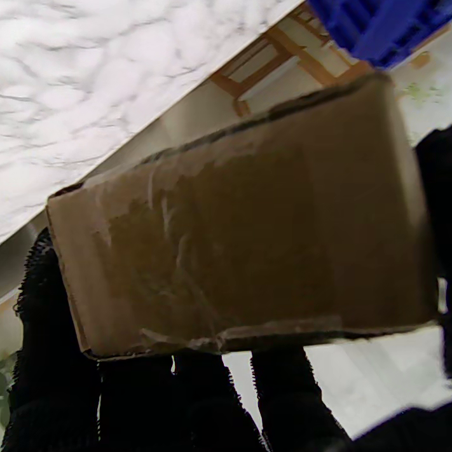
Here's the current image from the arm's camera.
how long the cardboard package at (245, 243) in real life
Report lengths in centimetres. 8.2 cm.
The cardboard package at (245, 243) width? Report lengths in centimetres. 4.4 cm.
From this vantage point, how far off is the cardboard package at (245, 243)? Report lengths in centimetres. 7.0 cm.
